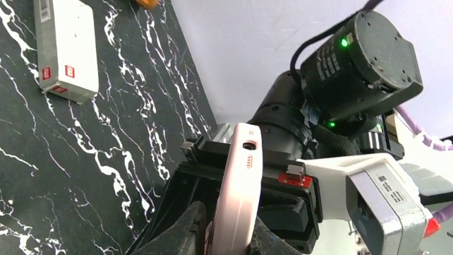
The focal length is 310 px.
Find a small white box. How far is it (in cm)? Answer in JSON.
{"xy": [63, 17], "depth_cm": 33.4}
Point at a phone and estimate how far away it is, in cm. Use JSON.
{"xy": [230, 229], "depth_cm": 10.2}
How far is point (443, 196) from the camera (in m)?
0.401
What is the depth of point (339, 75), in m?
0.194
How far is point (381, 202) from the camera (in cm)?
16.1
